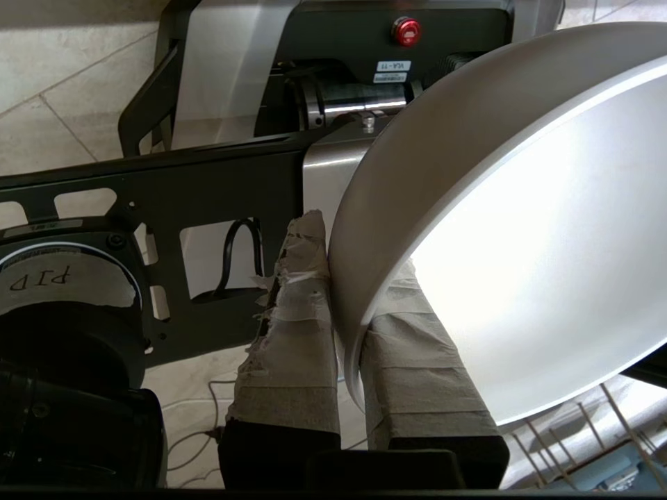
### Is pixel [526, 433] more than 150 centimetres from where the picture was taken? Reply YES or NO.
YES

### Is pixel [144, 121] more distant from the camera than 80 centimetres? Reply YES or NO.
NO

### Tell me the distance between the camera and pixel [96, 153]. Reply in plain English.
Roughly 66.4 centimetres.

### depth from camera for pixel [176, 289]
Reply in plain English.
I'd estimate 30.6 centimetres.

### What's the range from the camera to pixel [152, 295]? Reply in plain English.
I'd estimate 30.4 centimetres.

